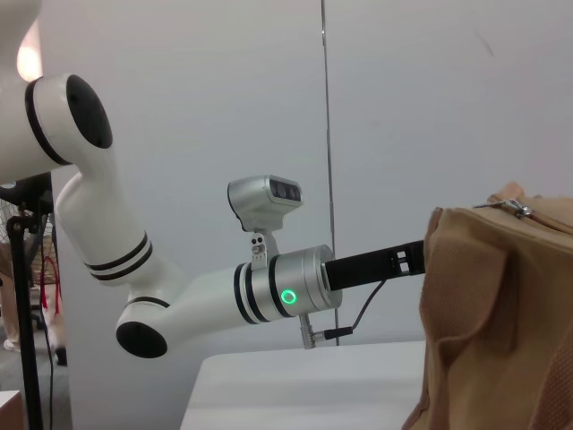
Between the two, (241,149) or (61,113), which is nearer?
(61,113)

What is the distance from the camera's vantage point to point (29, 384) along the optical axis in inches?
63.86

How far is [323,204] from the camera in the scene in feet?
2.601

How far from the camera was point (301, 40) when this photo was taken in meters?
0.766

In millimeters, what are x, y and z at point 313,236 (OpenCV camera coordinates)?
(31, 31, 798)

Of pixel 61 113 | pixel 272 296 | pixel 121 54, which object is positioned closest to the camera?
pixel 61 113

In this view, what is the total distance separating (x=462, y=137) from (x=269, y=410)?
462mm

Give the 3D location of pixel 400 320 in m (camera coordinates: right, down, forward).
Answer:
(0.162, 0.156, 0.816)

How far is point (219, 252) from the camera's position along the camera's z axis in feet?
2.613

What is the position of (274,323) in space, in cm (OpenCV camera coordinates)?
(-2.7, 16.1, 81.0)

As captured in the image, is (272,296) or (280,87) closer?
(272,296)

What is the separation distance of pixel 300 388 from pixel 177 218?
29.7 centimetres

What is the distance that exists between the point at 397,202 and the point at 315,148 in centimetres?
14.5

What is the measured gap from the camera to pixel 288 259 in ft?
1.693

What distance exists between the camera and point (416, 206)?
797mm

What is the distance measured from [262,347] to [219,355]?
64 millimetres

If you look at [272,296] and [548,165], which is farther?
[548,165]

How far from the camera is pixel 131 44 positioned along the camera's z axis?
0.761 metres

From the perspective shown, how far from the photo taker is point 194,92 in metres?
0.770

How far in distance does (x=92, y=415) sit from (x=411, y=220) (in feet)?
1.821

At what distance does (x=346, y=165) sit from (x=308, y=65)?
0.495 ft

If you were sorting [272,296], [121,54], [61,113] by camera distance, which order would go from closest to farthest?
[61,113], [272,296], [121,54]

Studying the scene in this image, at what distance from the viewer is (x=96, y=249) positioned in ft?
1.666
